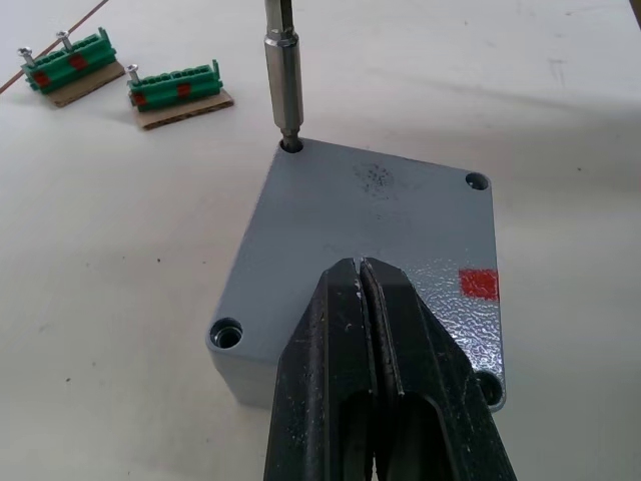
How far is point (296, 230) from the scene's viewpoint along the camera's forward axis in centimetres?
11.4

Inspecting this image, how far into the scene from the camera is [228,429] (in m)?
0.13

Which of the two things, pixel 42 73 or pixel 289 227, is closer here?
pixel 289 227

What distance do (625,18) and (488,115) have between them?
199mm

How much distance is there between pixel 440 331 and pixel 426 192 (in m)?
0.06

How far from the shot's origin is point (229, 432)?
13.2 cm

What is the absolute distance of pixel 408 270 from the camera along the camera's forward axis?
0.350 feet

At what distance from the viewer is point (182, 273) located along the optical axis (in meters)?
0.16

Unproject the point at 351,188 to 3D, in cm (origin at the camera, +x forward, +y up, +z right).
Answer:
(12.5, 1.6, 0.9)

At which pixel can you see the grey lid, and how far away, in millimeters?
(386, 214), 117 millimeters

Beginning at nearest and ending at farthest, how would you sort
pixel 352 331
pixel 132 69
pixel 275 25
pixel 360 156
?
1. pixel 352 331
2. pixel 275 25
3. pixel 360 156
4. pixel 132 69

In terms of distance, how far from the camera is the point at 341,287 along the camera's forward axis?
8.4 cm

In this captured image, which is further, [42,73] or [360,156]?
[42,73]

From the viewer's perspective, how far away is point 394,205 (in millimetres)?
119

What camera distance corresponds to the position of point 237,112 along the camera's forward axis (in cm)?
22.1

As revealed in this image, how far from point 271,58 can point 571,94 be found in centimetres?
24.1

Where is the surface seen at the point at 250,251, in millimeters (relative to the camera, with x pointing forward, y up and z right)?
(109, -3, -20)

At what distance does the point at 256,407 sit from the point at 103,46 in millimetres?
212
